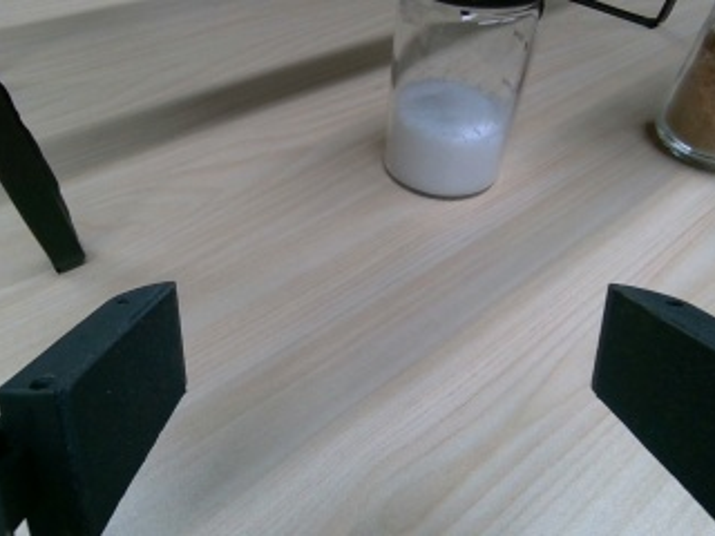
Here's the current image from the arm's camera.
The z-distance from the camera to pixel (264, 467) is 136 millimeters.
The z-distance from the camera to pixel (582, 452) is 144 millimeters.
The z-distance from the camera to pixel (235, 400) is 150 millimeters.
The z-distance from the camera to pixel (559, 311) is 180 millimeters.
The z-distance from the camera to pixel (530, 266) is 195 millimeters.
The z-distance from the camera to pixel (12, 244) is 190 millimeters.
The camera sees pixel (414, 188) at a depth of 224 millimeters.
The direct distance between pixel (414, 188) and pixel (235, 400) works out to 125 millimeters.
